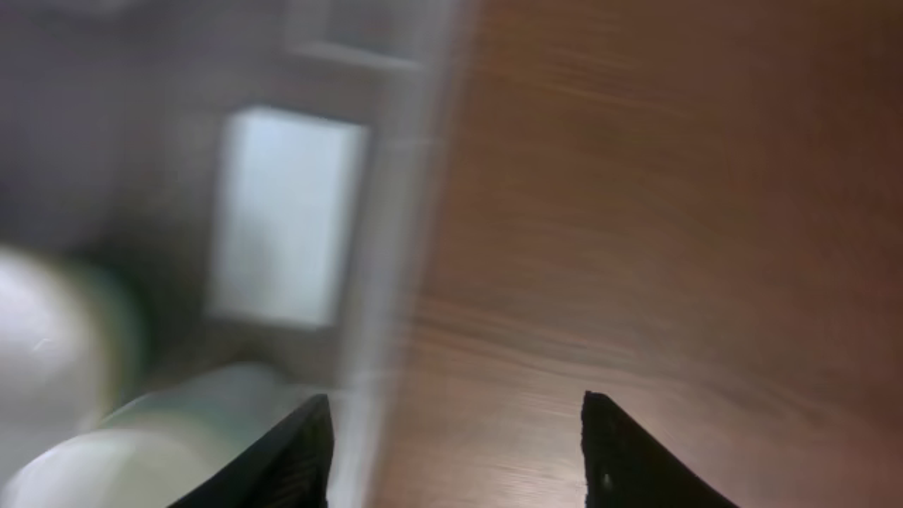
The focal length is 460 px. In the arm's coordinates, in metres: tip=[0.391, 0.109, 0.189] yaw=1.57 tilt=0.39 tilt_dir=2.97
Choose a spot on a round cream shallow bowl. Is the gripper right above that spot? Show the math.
Round cream shallow bowl: pixel (74, 357)
Spot straight below the gripper: (427, 292)
Offset right in the picture ≈ -0.206 m
Offset up in the picture ≈ -0.036 m
Picture right, in the arm's axes = (cos(yaw), sin(yaw)) = (cos(1.57), sin(1.57)) = (0.001, 1.000)
Picture up, in the arm's axes = (-sin(yaw), cos(yaw)) = (-1.000, 0.001)
Move = offset right × picture right + offset up × picture up = -0.206 × (0.001, 1.000) + (-0.036) × (-1.000, 0.001) = (0.036, -0.206) m
Target = tip + move = (0.391, 0.109) + (0.036, -0.206) = (0.427, -0.097) m
Length of the move = √(0.036² + (-0.206)²) = 0.209 m
Lined up (within 0.02 m)? 0.209 ≥ 0.02, so no
